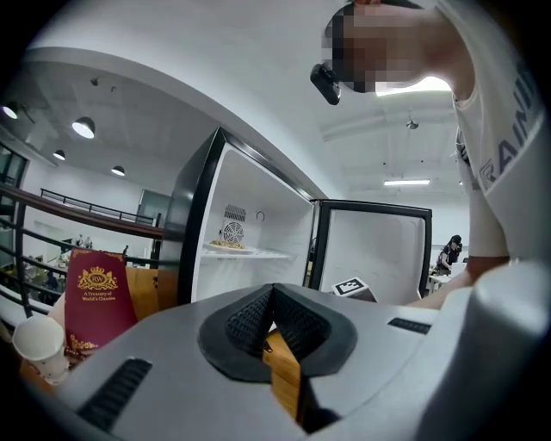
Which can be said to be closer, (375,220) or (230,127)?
(375,220)

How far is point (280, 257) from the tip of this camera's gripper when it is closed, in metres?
0.282

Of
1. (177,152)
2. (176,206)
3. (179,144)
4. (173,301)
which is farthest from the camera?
(177,152)

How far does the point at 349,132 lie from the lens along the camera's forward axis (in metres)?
2.134

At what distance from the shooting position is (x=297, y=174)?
2.027 m

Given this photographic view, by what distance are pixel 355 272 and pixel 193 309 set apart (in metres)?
0.452

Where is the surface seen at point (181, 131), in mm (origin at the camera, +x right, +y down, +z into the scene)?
(-1995, -1959, 2157)

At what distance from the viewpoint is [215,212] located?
15.83 inches

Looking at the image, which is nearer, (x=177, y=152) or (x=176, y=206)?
(x=176, y=206)

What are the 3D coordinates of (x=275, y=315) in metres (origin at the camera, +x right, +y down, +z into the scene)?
(0.003, 0.081, 0.096)

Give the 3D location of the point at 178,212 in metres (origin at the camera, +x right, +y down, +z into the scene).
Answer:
(-0.181, -0.017, 0.219)

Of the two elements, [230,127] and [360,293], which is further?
[230,127]

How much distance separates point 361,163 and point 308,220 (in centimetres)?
362.9

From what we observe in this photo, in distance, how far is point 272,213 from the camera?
56.1 centimetres

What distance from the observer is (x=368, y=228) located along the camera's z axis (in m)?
0.369

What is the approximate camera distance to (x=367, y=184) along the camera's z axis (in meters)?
3.684

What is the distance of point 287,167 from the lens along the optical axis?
1861mm

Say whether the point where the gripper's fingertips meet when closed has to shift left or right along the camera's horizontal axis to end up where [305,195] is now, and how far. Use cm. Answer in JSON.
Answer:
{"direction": "right", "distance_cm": 10.0}

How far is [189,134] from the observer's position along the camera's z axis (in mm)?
2288

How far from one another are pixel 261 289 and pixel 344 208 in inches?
16.38

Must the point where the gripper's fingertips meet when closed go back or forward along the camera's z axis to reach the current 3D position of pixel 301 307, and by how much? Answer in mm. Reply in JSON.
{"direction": "back", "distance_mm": 37}

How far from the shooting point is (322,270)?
1.325ft

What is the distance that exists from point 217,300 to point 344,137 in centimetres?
330.1

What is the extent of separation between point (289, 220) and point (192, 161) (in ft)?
1.271

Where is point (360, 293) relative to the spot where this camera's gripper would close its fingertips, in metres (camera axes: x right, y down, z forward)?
(0.155, 0.081, 0.087)

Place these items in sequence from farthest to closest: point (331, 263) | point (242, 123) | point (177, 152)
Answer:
point (177, 152) > point (242, 123) > point (331, 263)

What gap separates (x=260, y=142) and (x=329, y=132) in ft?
6.388
